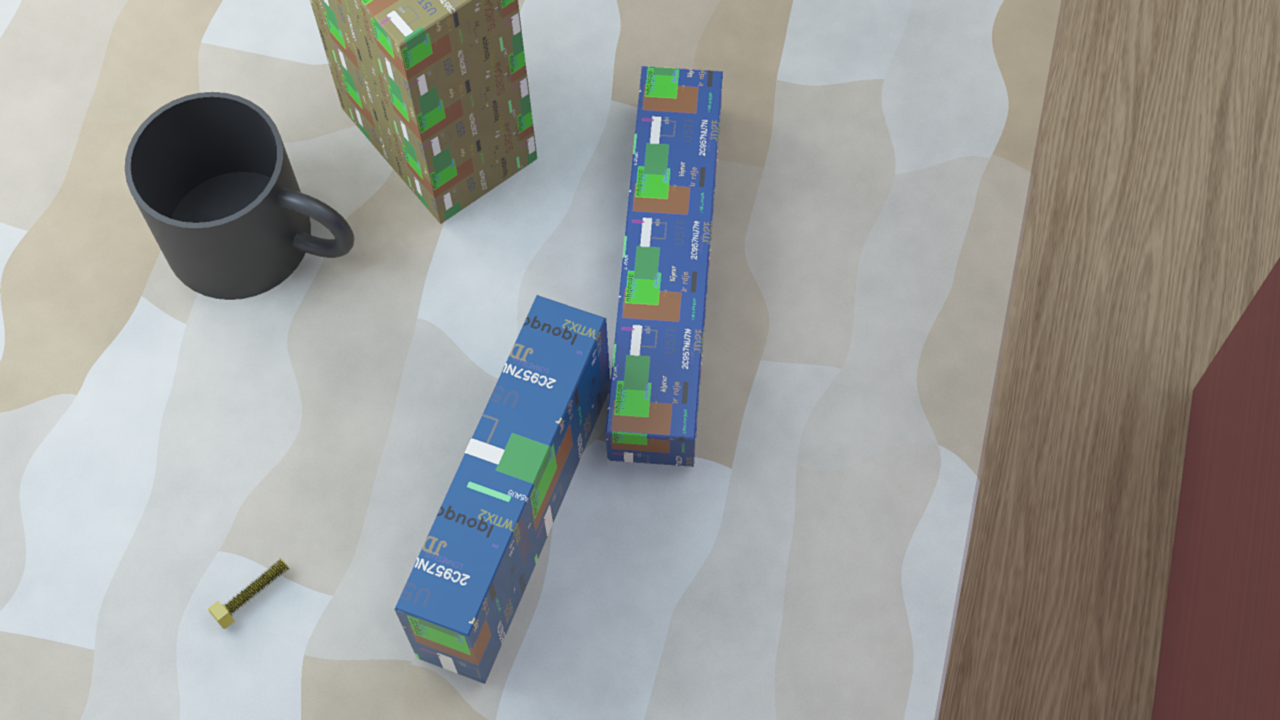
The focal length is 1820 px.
Q: From the camera's point of view, is the bolt @ (246, 595) more than 81 in away?
A: No
Q: Need the farther of the surface at (1079, 340) and the mug @ (216, 180) from the camera.
A: The surface at (1079, 340)
Q: Which is more close to camera, the surface at (741, 15) or the surface at (1054, 605)?
A: The surface at (741, 15)
